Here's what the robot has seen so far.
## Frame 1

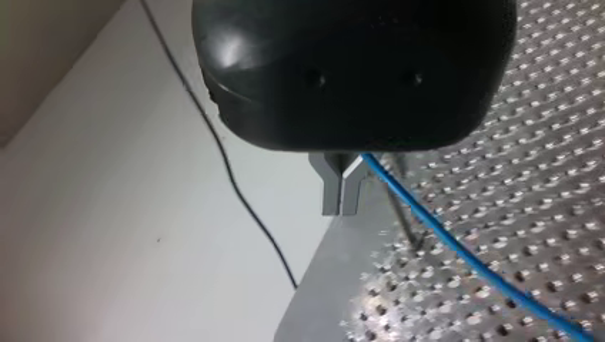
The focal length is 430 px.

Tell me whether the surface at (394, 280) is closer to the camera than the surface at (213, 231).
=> yes
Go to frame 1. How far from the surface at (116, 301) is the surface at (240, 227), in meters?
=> approx. 0.45 m
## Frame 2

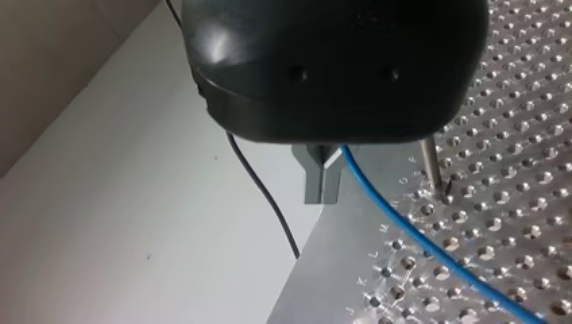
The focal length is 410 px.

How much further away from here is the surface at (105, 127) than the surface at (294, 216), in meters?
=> approx. 0.73 m
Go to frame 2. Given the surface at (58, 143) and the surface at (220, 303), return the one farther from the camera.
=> the surface at (58, 143)
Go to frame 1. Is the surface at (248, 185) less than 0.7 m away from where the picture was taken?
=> no
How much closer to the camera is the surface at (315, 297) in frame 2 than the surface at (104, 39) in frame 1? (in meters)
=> 1.98 m
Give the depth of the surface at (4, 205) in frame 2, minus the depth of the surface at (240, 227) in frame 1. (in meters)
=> 0.58 m
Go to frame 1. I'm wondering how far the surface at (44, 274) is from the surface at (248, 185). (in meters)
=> approx. 0.81 m
